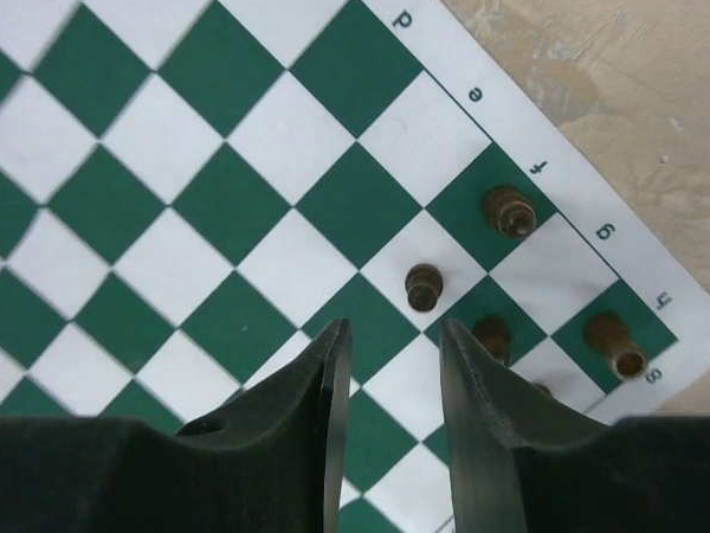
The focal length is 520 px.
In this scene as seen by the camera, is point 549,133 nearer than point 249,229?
Yes

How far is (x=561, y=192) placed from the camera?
19.2 centimetres

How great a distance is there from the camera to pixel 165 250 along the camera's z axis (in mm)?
223

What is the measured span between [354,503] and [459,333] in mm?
149

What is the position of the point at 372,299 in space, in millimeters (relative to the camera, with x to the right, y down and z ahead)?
(8, 14, 214)

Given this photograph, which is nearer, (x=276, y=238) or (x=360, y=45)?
(x=360, y=45)

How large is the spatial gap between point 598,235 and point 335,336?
125mm

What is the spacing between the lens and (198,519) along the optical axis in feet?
0.15

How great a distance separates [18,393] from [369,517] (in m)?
0.17

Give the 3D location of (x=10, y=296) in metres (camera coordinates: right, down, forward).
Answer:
(-0.152, 0.014, 0.240)

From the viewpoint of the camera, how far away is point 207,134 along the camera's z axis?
0.685 ft

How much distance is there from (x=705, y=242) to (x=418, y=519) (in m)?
0.17

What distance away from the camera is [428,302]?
0.609 feet

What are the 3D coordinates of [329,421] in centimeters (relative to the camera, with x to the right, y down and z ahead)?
(-0.5, 2.8, 9.5)

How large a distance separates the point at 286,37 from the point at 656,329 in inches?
7.28

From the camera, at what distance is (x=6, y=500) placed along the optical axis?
33 millimetres

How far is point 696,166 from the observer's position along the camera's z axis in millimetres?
183

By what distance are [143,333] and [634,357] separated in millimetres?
201

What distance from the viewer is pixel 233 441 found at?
0.07 meters

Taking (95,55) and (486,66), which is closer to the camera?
(486,66)

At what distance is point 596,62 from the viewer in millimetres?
181
